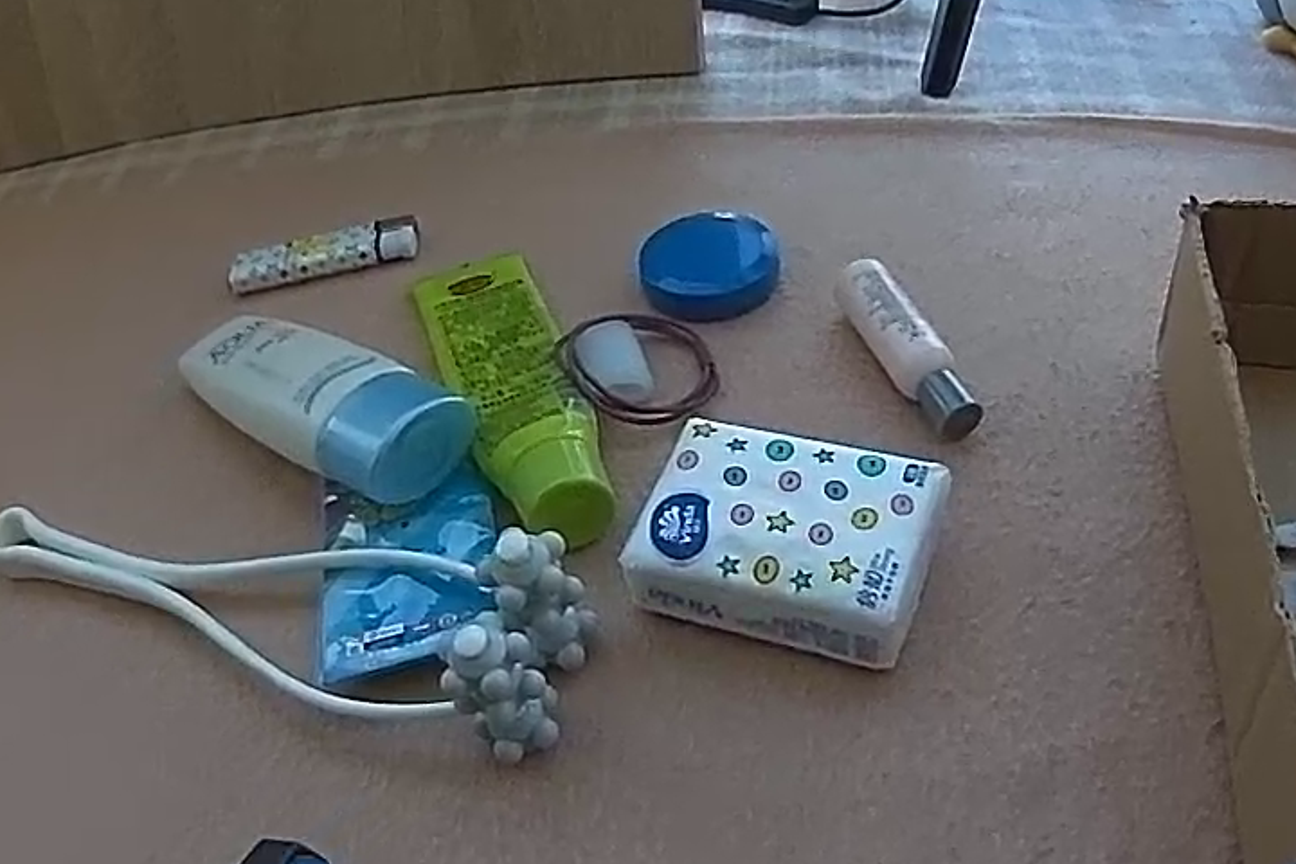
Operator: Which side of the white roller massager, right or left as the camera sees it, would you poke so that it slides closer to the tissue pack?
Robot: Left.
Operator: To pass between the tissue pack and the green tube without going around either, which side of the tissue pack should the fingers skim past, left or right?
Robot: Left.
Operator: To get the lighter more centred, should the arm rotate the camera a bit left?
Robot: Yes.
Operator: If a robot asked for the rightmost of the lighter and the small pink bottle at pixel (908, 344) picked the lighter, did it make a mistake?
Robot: Yes.
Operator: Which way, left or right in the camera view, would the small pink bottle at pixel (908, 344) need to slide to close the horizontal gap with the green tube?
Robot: Left.
